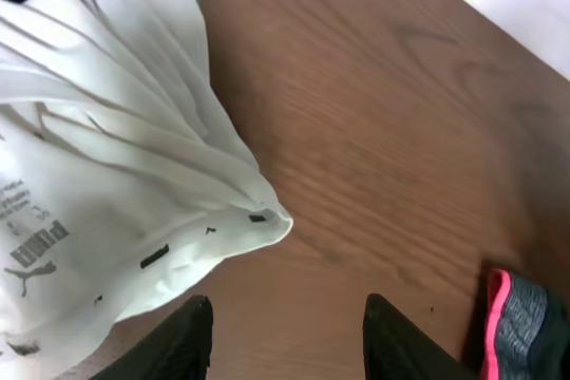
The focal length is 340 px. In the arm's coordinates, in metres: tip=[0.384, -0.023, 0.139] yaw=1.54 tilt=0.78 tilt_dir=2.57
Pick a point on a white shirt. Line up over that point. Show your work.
White shirt: pixel (79, 158)
Where the gripper would land: (202, 287)
Error right in the image ≈ -0.055 m
Error up in the image ≈ 0.047 m
Image right, in the arm's axes = (cos(yaw), sin(yaw)) = (cos(1.54), sin(1.54)) = (0.031, 1.000)
Image up, in the arm's axes = (-sin(yaw), cos(yaw)) = (-1.000, 0.031)
Move = error right · image right + error up · image up = -0.055 · (0.031, 1.000) + 0.047 · (-1.000, 0.031) = (-0.049, -0.054) m
Goal = tip + move = (0.384, -0.023) + (-0.049, -0.054) = (0.335, -0.077) m
Distance to move = √((-0.049)² + (-0.054)²) = 0.073 m
Lined up before moving (within 0.02 m)? 0.073 ≥ 0.02, so no
